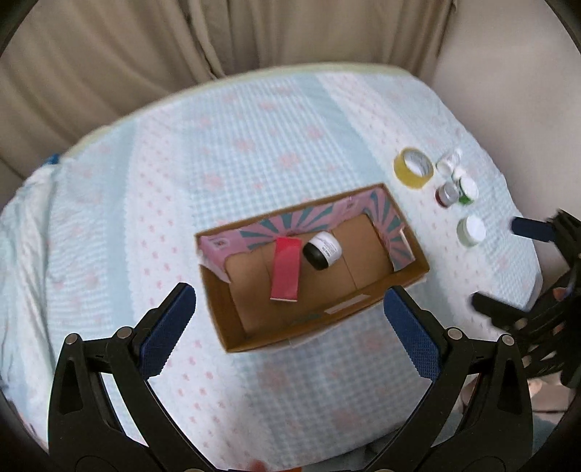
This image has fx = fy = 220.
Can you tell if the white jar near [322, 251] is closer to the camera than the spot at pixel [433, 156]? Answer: Yes.
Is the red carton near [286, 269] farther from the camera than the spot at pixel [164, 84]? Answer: No.
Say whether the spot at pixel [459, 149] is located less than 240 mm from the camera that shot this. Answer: No.
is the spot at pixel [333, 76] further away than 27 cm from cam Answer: Yes.
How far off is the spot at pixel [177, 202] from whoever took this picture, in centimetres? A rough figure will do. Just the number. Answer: 40
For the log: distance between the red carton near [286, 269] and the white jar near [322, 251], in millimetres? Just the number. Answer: 61
